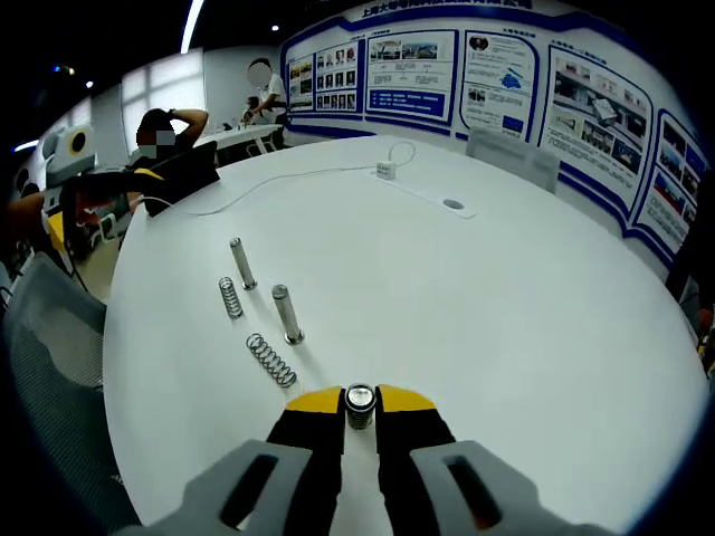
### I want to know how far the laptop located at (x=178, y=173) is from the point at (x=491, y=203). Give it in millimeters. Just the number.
733

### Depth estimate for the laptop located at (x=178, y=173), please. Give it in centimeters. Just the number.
40.4

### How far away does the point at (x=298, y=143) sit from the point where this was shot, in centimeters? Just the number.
385.9

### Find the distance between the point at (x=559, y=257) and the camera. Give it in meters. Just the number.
0.302

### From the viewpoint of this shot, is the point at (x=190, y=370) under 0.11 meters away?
no

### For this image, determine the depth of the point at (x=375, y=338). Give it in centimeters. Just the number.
19.3

